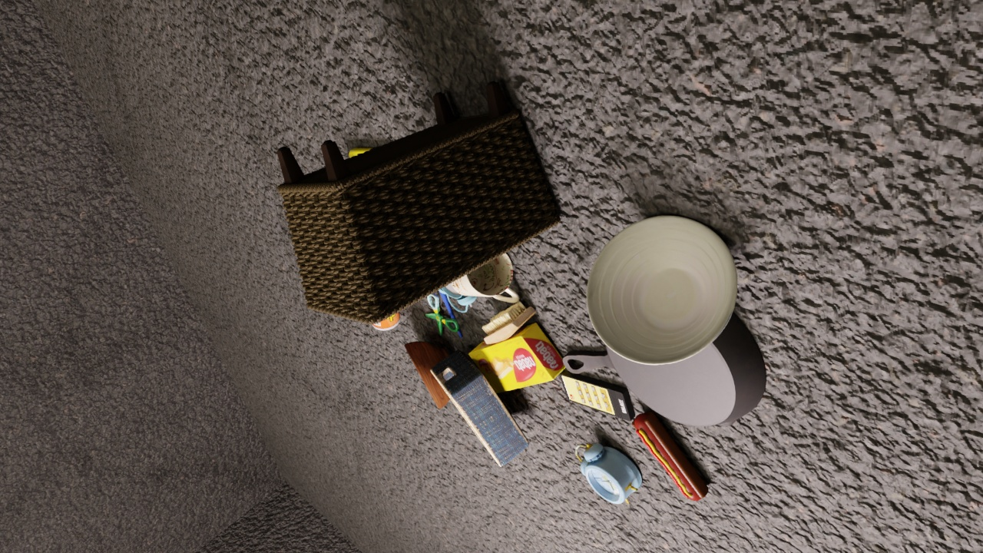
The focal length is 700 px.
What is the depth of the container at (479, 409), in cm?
131.2
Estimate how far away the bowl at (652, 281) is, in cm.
82.5
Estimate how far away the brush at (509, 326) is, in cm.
116.4
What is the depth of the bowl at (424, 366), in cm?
142.0
